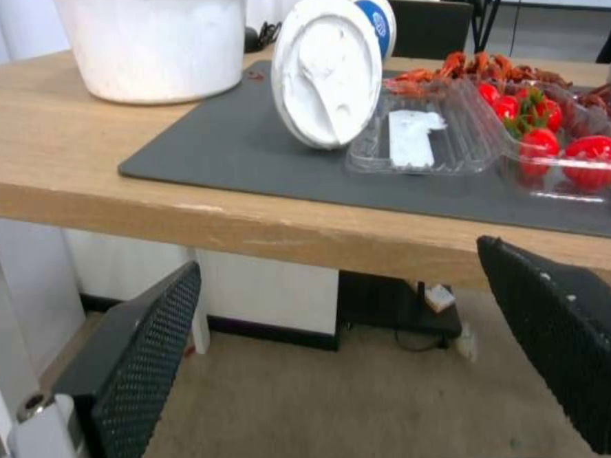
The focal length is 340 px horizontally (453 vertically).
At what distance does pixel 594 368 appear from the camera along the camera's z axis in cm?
7.0

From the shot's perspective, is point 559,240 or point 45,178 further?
point 45,178

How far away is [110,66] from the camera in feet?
1.152

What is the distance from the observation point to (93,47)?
34.6cm

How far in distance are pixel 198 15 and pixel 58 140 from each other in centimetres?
16.0

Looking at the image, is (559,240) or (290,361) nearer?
(559,240)

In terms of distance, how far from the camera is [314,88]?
0.838 feet

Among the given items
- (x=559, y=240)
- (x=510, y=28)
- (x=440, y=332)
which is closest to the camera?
(x=559, y=240)

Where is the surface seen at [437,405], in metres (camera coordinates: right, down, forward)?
(0.391, 0.391, 0.981)

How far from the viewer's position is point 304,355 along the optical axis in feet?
3.585

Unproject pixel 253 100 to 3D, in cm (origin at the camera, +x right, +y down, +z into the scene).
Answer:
(-6.1, -11.4, 39.7)

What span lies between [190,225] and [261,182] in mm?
54

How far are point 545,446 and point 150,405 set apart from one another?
1.158m

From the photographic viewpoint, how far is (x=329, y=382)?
1023 mm

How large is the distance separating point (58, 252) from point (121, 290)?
202 mm

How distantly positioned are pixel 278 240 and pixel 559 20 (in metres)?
3.063

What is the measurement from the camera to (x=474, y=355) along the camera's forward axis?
1.115 meters

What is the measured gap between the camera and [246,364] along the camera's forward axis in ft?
3.488

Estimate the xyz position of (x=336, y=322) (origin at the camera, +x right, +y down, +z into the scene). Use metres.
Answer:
(0.099, 0.227, 1.086)

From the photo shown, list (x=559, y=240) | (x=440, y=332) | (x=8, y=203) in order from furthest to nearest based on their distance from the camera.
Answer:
(x=440, y=332)
(x=8, y=203)
(x=559, y=240)

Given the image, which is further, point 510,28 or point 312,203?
point 510,28

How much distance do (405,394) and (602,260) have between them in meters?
0.907

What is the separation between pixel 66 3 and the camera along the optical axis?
0.332 meters
